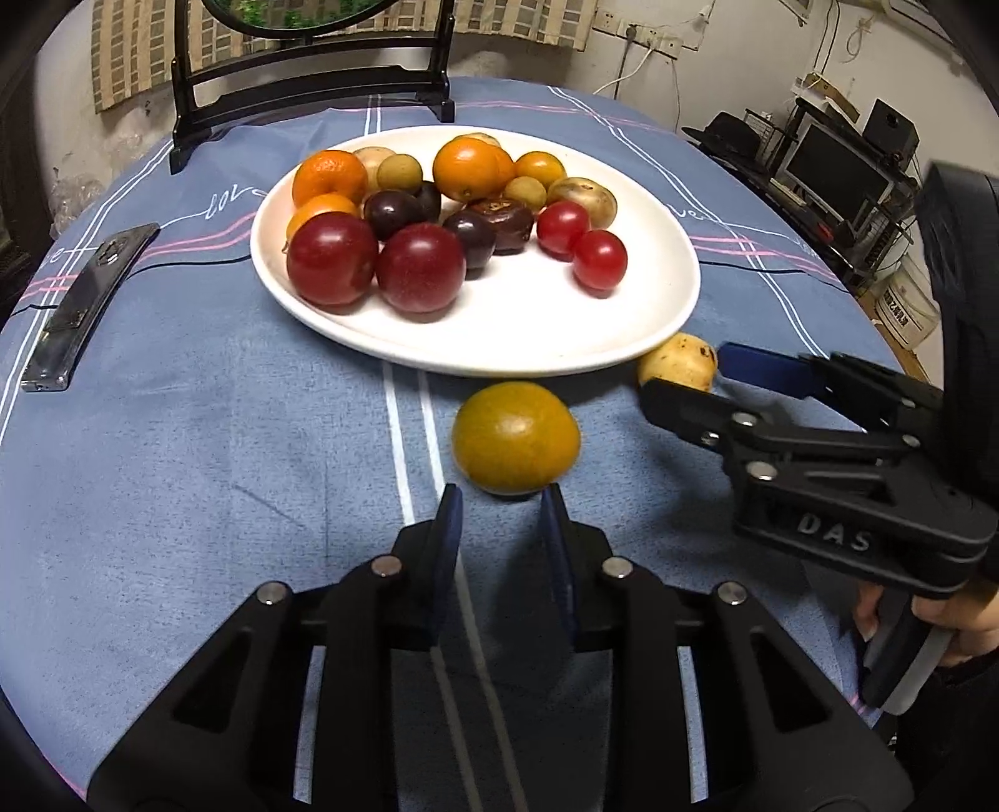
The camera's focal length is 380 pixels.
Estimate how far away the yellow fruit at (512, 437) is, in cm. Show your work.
Physical span ≈ 3.9 cm
Endpoints: (459, 469), (566, 407)
Span in pixels = √((566 − 459)² + (469 − 407)²) = 124 px
Depth = focal length × physical span ÷ span in pixels = 380 × 3.9 ÷ 124 = 12.0 cm
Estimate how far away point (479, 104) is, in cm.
40.7
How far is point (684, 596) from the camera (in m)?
0.071
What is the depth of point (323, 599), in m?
0.071
